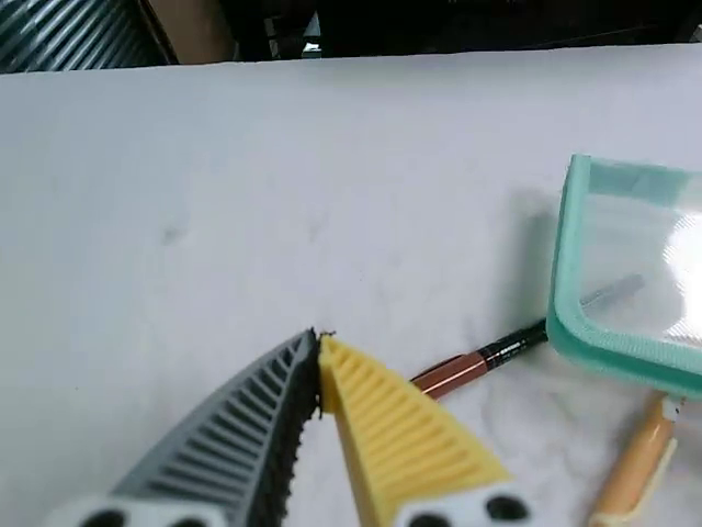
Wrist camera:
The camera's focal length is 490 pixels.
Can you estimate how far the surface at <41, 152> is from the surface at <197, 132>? about 11.1cm
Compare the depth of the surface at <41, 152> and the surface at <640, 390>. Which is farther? the surface at <41, 152>
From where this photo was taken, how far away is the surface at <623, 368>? about 19.5cm
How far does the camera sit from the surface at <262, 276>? about 26.8cm
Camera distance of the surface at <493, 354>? about 21.7cm
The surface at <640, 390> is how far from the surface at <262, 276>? about 18.6cm
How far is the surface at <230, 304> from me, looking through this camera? about 25.5cm
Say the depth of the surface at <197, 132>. about 36.7cm
